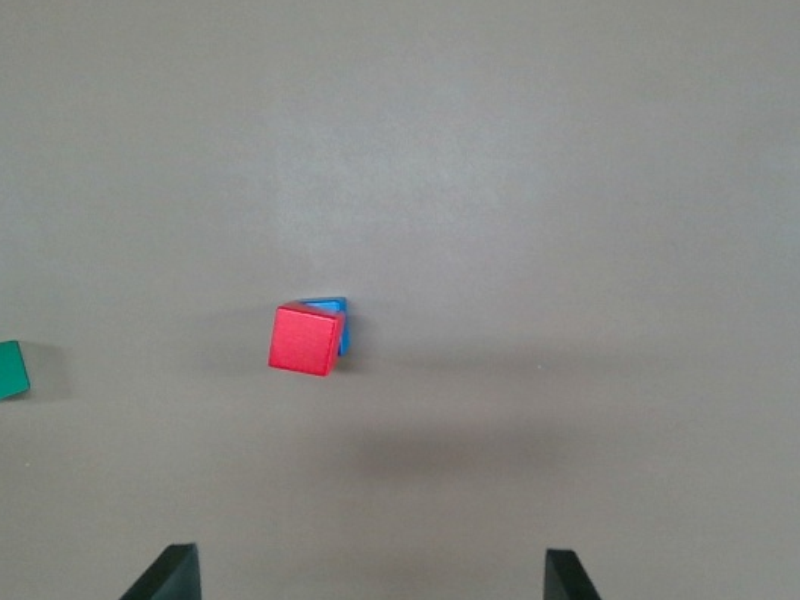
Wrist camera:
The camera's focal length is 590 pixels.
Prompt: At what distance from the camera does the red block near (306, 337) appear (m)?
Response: about 0.460 m

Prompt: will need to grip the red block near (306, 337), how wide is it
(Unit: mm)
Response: about 52 mm

